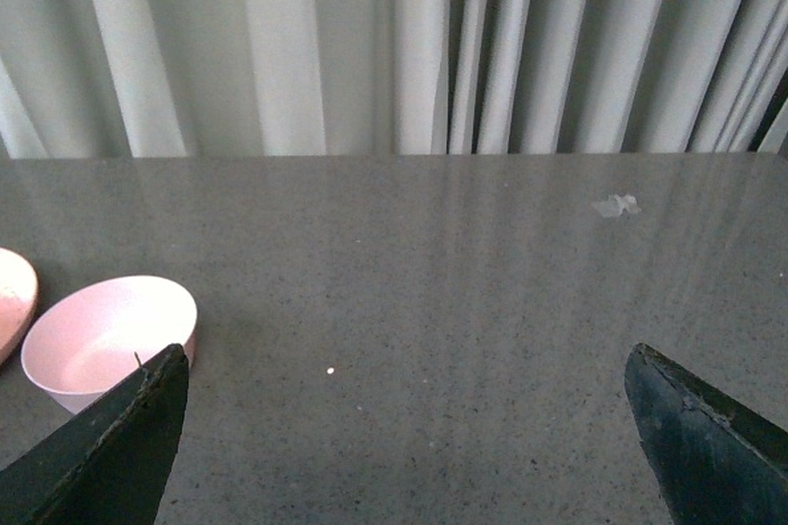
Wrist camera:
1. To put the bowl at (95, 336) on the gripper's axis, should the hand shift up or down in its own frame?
down
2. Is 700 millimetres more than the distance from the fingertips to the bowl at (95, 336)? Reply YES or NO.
YES
